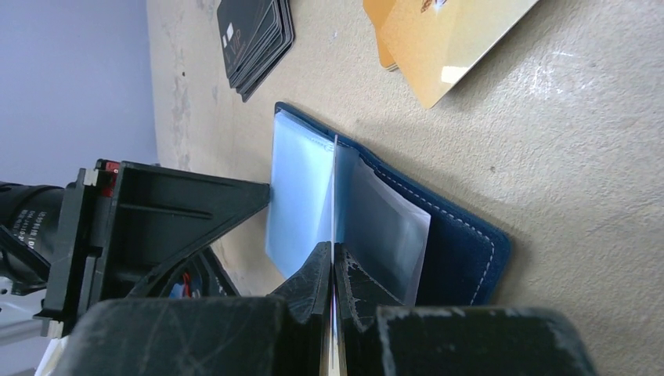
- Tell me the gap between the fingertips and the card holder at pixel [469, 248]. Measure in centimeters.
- ~5.8 centimeters
